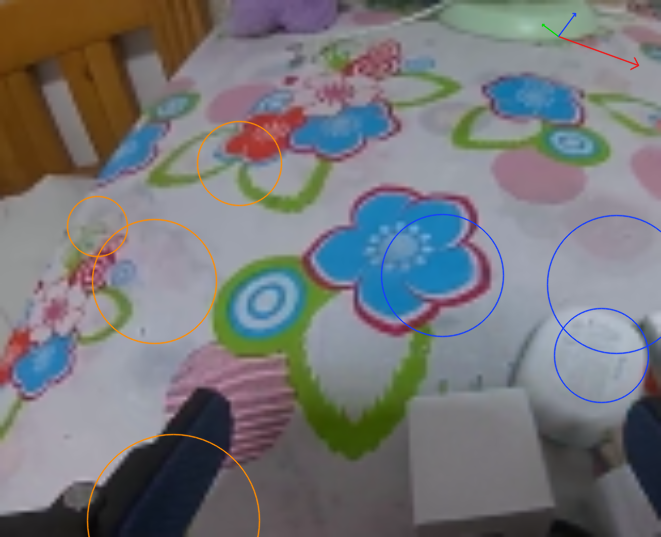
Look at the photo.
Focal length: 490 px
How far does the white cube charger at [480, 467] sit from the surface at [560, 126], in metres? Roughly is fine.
0.24

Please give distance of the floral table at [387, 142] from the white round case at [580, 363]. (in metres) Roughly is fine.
0.19

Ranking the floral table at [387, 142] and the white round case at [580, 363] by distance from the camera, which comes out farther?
floral table

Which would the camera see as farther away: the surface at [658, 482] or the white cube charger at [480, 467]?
white cube charger at [480, 467]

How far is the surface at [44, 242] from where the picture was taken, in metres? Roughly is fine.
0.41

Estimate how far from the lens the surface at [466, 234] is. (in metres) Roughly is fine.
0.23

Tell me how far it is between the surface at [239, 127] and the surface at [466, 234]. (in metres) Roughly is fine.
0.19

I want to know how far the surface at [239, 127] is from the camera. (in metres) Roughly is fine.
0.34

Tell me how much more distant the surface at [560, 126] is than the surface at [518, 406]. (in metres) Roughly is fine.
0.15

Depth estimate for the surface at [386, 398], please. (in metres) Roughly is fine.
0.18

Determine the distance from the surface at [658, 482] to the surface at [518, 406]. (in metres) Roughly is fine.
0.06

